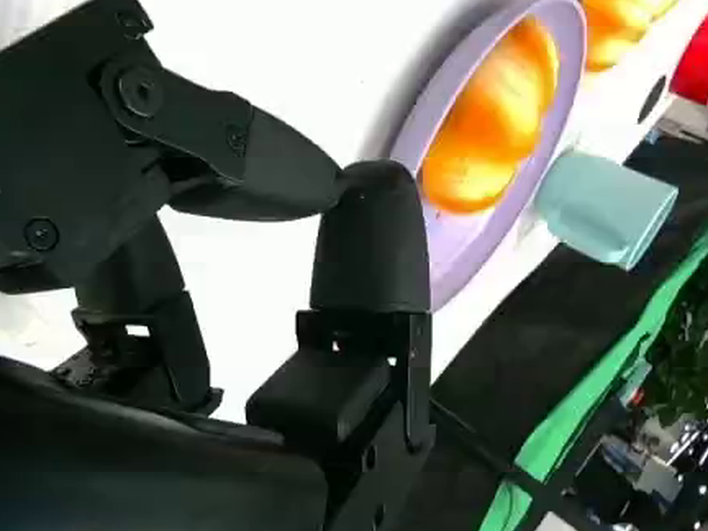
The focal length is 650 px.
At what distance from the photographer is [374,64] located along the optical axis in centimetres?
27.0

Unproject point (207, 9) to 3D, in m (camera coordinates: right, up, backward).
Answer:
(-0.042, 0.074, -0.191)

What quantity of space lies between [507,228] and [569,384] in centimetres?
57.6

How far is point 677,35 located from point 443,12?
0.51 meters

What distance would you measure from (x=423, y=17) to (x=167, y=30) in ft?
0.44

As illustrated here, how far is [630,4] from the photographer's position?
1.328ft

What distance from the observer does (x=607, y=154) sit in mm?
713

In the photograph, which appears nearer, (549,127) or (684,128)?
(549,127)

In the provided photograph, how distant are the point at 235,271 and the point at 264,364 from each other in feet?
0.26

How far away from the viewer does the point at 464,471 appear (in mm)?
902

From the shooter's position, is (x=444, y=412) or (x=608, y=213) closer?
(x=608, y=213)

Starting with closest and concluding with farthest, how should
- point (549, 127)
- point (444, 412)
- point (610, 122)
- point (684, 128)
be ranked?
1. point (549, 127)
2. point (610, 122)
3. point (444, 412)
4. point (684, 128)

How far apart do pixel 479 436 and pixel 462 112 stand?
70.4 cm

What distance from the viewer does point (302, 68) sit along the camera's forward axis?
236mm

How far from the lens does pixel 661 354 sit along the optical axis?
13.519 ft

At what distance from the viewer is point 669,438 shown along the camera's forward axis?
16.201 feet

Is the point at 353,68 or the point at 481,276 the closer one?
the point at 353,68

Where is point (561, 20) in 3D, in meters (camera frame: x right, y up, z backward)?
(0.112, 0.132, -0.360)

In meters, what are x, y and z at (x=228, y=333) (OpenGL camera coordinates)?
(-0.058, -0.032, -0.297)

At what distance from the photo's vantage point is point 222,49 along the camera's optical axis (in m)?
0.20

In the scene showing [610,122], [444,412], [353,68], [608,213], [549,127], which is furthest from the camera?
[444,412]

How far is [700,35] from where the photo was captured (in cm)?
73.8

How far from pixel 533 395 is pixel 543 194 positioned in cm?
47.6
